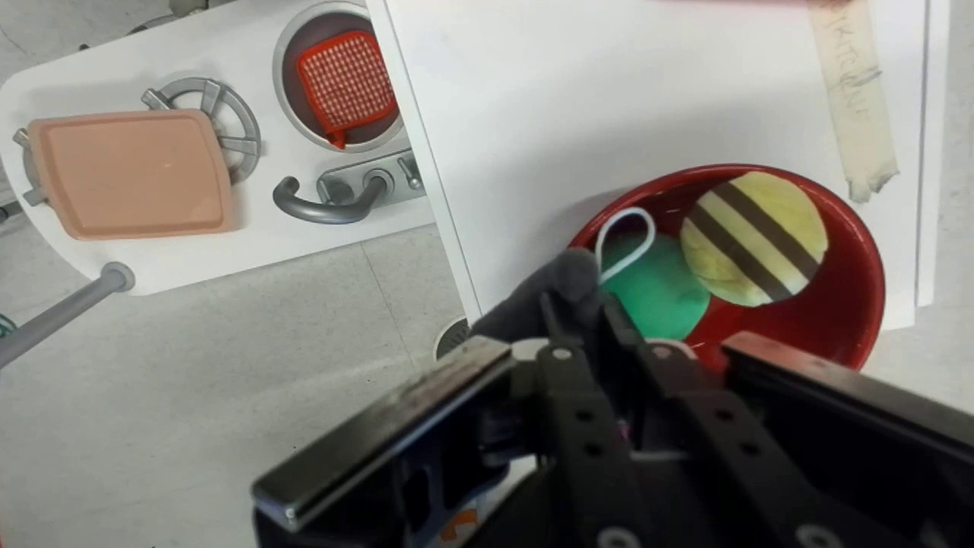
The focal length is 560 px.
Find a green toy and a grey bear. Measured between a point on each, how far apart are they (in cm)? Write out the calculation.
Green toy: pixel (658, 297), depth ≈ 25.5 cm
Grey bear: pixel (526, 309), depth ≈ 16.7 cm
Offset across the image ≈ 6.7 cm
Depth offset = 25.5 - 16.7 = 8.8 cm
Total distance = sqrt(offset across the image^2 + depth offset^2) = sqrt(6.7^2 + 8.8^2) = 11.1 cm
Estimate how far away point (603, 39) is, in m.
0.264
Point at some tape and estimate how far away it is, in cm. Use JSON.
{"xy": [866, 151], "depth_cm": 27.9}
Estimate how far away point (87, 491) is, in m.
1.482
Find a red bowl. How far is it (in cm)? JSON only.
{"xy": [845, 304], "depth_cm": 27.1}
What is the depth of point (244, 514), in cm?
149.9
